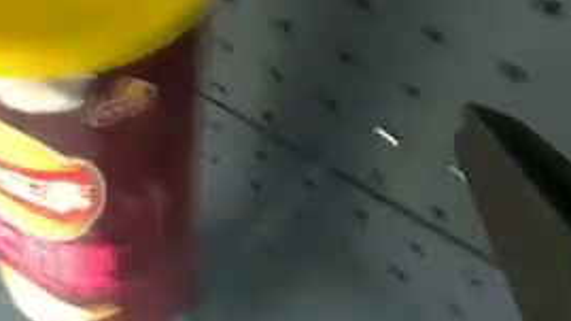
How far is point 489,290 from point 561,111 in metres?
0.103

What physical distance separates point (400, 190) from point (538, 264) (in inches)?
8.53

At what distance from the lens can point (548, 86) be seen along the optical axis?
25.2 cm

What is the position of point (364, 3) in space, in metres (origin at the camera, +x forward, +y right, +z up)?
(0.262, 0.027, 0.058)

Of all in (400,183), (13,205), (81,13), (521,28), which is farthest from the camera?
(400,183)

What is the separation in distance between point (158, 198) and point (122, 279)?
34 millimetres

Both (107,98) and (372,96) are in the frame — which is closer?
(107,98)

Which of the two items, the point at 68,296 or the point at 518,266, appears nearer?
the point at 518,266

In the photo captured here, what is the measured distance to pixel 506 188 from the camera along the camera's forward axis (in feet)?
0.374

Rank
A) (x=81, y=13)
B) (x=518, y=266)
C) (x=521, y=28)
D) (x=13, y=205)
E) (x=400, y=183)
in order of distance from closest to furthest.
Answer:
1. (x=518, y=266)
2. (x=81, y=13)
3. (x=13, y=205)
4. (x=521, y=28)
5. (x=400, y=183)

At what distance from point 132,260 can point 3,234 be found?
3.9cm

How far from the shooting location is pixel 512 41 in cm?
24.6

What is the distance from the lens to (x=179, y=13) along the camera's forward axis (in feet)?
0.471

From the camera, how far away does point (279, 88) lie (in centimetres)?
31.6

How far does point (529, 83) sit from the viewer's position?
0.255 meters

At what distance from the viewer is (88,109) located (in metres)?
0.148

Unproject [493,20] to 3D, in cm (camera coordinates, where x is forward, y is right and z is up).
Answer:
(24.3, 6.6, 4.6)

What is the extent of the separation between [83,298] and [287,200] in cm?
16.7

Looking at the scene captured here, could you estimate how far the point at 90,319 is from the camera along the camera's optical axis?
22.2 cm

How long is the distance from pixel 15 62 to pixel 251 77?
194 millimetres

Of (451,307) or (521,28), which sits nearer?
(521,28)

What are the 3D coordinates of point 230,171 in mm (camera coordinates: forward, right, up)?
(372, -31, -6)

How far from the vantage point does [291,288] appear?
341 millimetres
